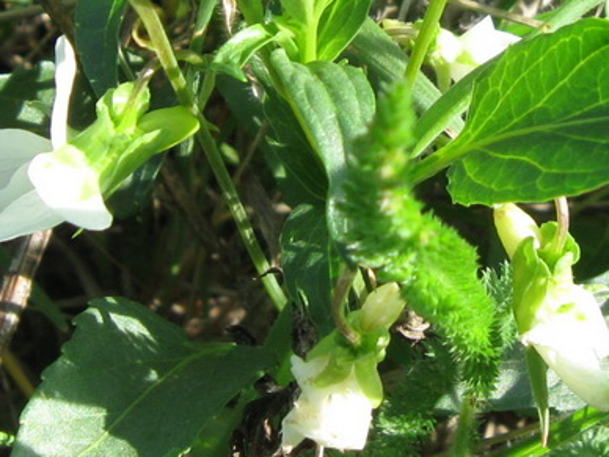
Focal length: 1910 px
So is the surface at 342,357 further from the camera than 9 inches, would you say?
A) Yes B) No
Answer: B
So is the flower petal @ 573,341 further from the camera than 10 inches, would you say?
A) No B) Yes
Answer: A
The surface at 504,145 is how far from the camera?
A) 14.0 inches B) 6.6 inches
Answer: B
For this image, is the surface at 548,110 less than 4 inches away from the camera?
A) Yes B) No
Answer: B
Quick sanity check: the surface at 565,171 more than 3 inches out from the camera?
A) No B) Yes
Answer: B
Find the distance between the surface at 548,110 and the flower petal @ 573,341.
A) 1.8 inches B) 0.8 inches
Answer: B
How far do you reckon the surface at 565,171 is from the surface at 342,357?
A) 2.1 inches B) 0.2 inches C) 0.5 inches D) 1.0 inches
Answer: D
